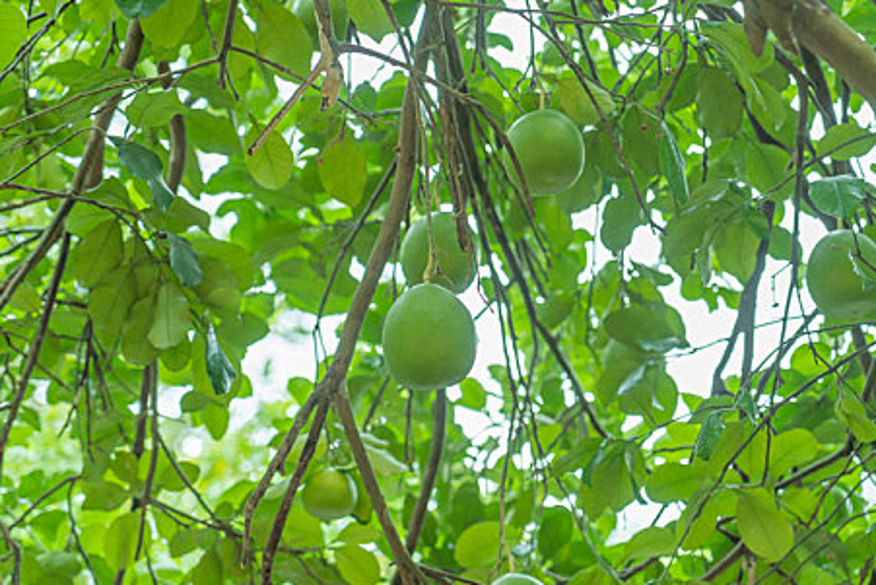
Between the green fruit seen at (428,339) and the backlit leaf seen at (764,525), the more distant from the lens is the backlit leaf.
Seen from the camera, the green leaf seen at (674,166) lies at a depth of seven feet.
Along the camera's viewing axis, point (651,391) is nine feet out.
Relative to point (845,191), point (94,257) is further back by one foot.
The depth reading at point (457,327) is six feet.
